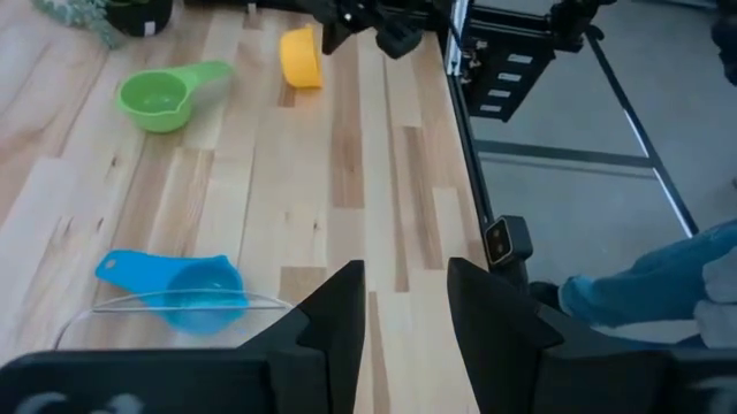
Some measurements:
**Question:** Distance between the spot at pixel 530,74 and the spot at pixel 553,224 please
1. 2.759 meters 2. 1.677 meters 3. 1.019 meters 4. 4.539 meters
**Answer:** 3.

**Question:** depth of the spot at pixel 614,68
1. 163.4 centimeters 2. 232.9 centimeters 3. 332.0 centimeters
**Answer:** 2.

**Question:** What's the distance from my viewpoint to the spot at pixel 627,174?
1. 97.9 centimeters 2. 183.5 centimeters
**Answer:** 2.

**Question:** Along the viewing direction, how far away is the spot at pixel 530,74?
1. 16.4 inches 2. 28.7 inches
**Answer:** 2.

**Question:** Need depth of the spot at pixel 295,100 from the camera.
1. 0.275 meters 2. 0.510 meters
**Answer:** 2.

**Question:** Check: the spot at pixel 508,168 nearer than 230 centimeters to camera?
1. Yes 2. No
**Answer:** 1.

